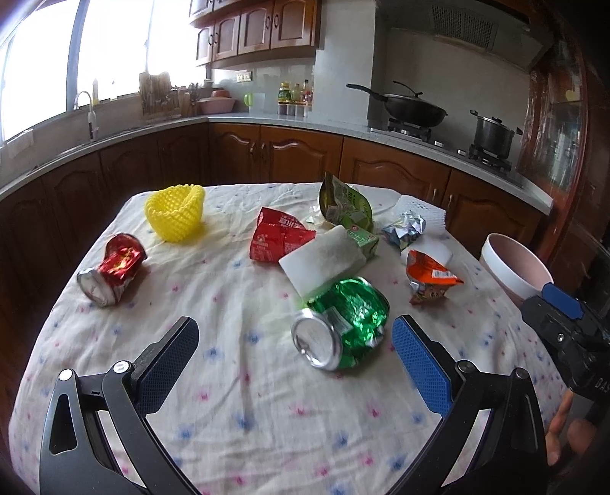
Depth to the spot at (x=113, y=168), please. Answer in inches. I'd estimate 34.3 inches.
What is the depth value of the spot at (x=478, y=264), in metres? Maybe 0.315 metres.
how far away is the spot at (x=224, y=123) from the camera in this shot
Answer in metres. The depth is 1.182 metres.
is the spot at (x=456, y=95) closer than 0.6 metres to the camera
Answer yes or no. No.
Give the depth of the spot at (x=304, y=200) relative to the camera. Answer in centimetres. Somewhere near 45.4 centimetres.
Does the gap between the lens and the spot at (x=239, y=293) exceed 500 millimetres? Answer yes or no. No.
